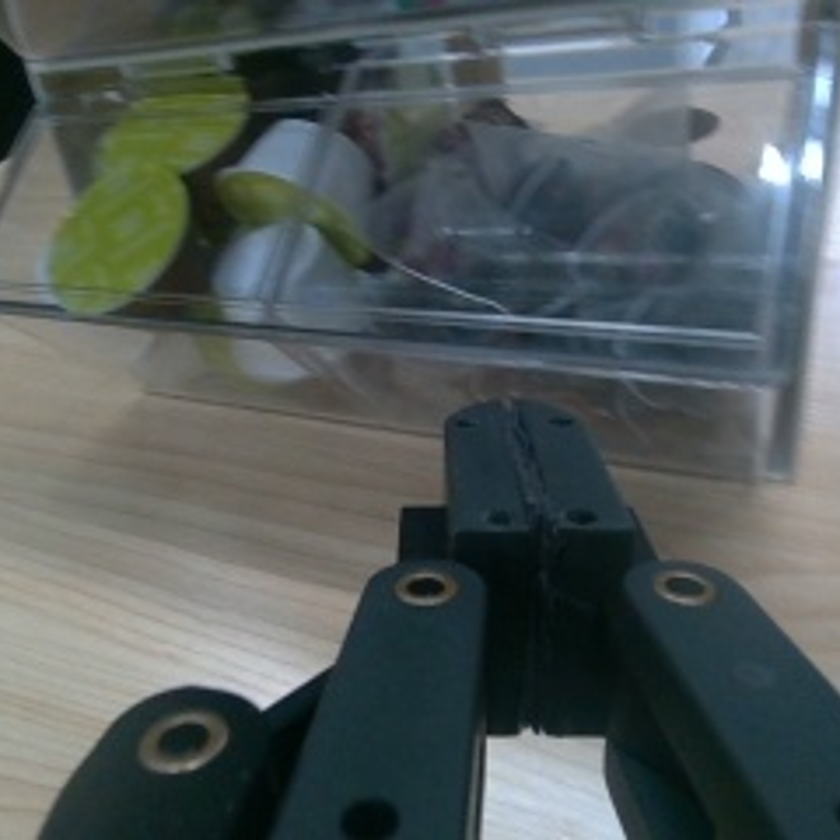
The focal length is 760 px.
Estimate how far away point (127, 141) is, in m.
0.258
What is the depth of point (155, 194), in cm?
23.2
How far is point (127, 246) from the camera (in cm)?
22.7
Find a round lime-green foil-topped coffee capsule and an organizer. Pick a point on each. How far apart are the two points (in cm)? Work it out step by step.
Round lime-green foil-topped coffee capsule: pixel (113, 253), depth ≈ 22.9 cm
Organizer: pixel (365, 211), depth ≈ 24.2 cm
Gap in the image plane ≈ 7.7 cm
Depth gap = 24.2 − 22.9 = 1.3 cm
Straight-line distance = √(gap in the image plane² + depth gap²) = √(7.7² + 1.3²) = 7.8 cm
